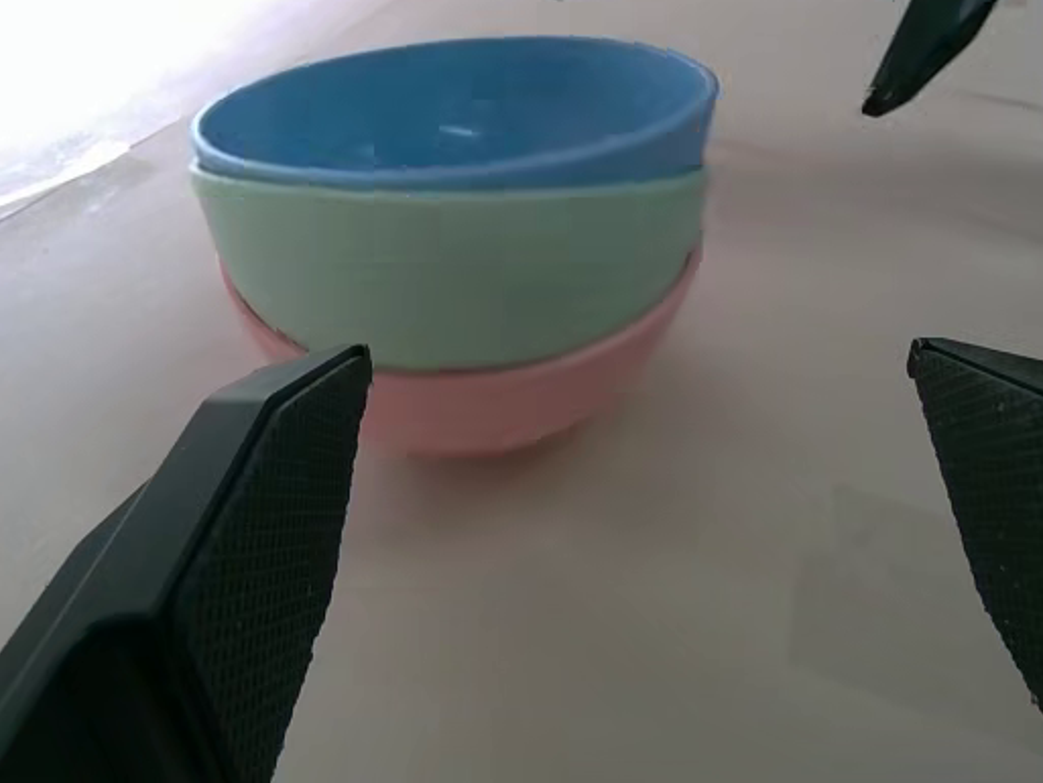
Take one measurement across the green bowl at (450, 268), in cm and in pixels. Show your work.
Actual size ~ 9.9 cm
Edge pixels: (223, 267), (679, 271)
Apparent size = sqrt((679 - 223)**2 + (271 - 267)**2) = 456 px
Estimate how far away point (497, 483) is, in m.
0.201
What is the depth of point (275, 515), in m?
0.071
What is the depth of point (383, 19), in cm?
45.5
